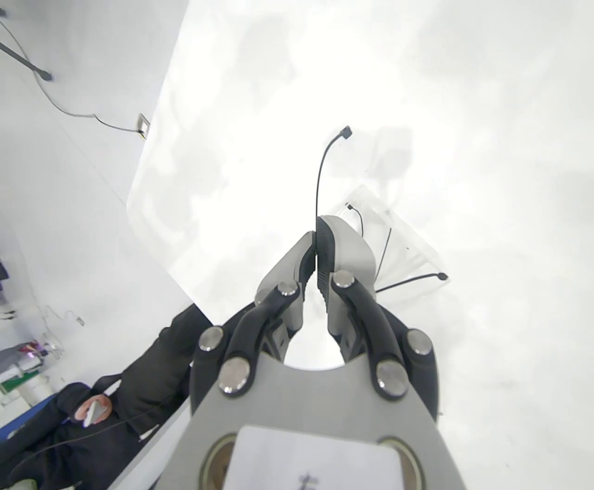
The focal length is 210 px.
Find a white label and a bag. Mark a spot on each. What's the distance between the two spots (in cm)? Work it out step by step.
White label: at (308, 457), depth ≈ 4.2 cm
Bag: at (403, 245), depth ≈ 18.7 cm
Offset across the image ≈ 8.8 cm
Depth offset = 18.7 - 4.2 = 14.5 cm
Straight-line distance = sqrt(offset across the image^2 + depth offset^2) = sqrt(8.8^2 + 14.5^2) = 17.0 cm
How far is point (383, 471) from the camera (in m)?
0.04
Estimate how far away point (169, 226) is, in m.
0.30
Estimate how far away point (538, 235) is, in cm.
15.0
